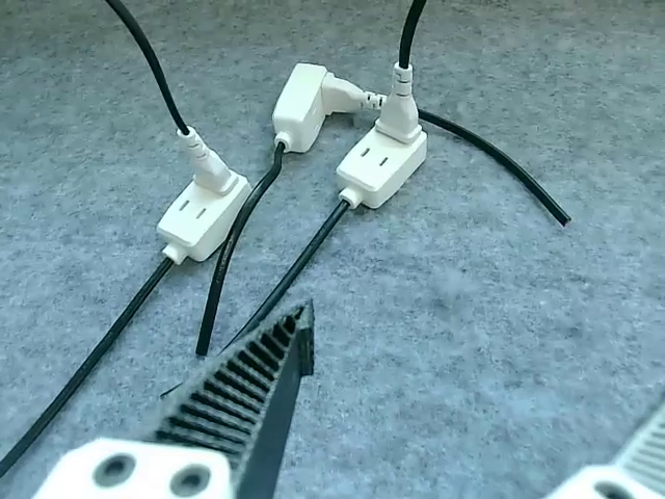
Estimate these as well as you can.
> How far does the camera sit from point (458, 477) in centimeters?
17.7
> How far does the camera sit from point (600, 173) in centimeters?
24.5
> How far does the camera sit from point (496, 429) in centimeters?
18.4
